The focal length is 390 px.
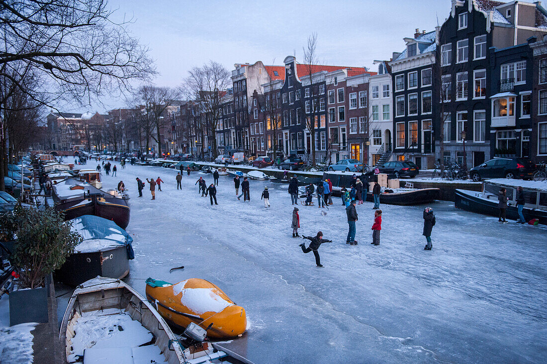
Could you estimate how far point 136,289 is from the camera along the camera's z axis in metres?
11.1

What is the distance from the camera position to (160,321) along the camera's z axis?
24.2 ft

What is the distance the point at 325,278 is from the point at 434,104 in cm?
3132

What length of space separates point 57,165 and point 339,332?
51.7 m

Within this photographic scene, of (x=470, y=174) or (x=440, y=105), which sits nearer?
(x=470, y=174)

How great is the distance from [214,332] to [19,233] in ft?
14.6

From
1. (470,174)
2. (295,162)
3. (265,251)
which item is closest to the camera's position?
(265,251)

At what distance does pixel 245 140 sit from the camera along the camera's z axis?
238 feet

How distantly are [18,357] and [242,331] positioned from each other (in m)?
4.01

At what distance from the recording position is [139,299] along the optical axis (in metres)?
8.39

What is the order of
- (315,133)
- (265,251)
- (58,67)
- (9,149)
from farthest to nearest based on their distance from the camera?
(315,133)
(9,149)
(265,251)
(58,67)

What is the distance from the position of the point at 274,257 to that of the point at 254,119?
186 feet

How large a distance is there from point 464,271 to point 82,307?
10.4 metres

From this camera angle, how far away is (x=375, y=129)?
44312 millimetres

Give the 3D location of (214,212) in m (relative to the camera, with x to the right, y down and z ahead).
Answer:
(-3.55, 1.80, 23.08)

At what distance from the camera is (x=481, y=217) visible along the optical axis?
1984 cm

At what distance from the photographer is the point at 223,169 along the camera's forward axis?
160ft

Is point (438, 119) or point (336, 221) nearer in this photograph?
point (336, 221)

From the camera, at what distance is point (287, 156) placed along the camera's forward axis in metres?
57.1

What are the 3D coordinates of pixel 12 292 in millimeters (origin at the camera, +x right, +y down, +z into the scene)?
(-4732, 2004, 6992)

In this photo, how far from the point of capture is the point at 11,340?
21.0ft

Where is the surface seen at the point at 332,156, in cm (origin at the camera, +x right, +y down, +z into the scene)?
(782, -337, 5078)

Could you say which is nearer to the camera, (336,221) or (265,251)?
(265,251)
